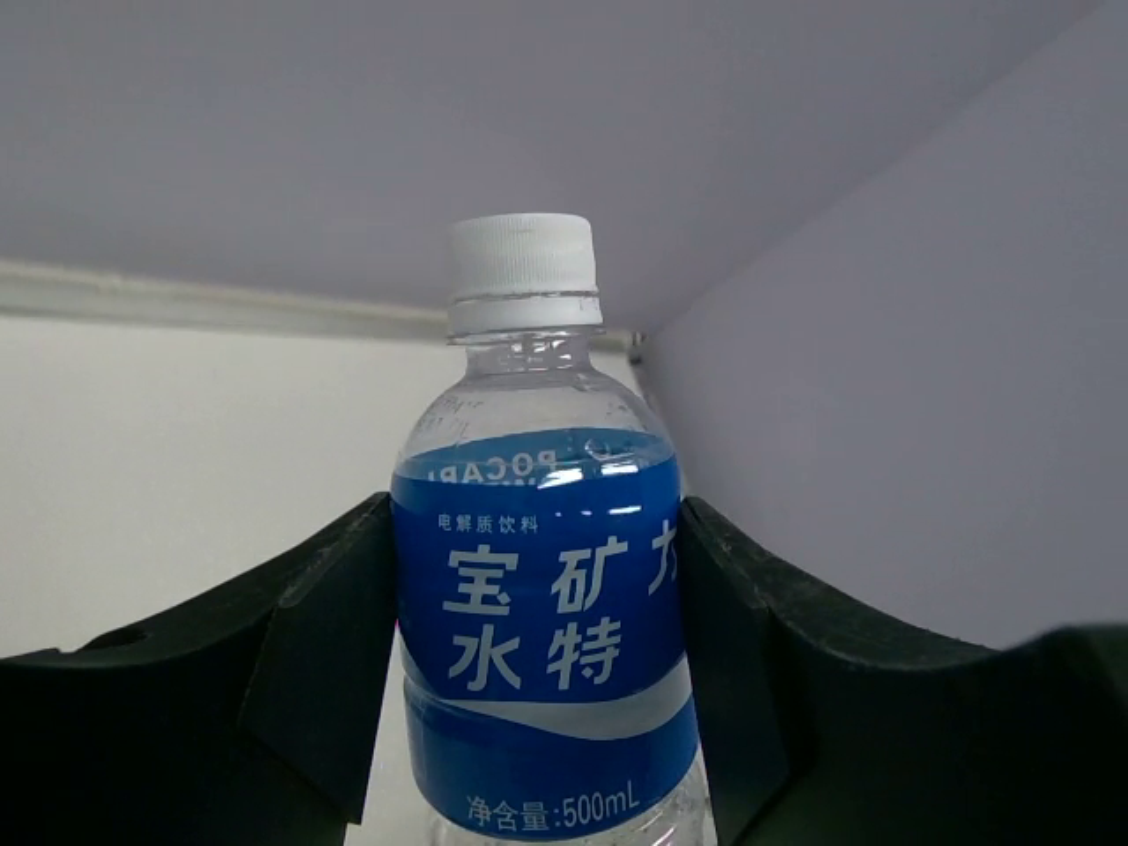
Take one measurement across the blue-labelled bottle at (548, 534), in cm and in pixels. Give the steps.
Physical size ≈ 5.0 cm
Opposite edges: (396, 547), (675, 524)
Apparent size = √((675 − 396)² + (547 − 524)²) = 280 px
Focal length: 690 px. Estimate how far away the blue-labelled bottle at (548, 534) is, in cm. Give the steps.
Depth = focal length × physical size / apparent size = 690 × 5.0 / 280 = 12.3 cm
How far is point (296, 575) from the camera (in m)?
0.099
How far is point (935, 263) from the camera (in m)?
0.607
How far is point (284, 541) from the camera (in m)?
0.442
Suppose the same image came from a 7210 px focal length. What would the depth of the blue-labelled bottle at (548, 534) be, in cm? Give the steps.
Depth = focal length × physical size / apparent size = 7210 × 5.0 / 280 = 128.8 cm
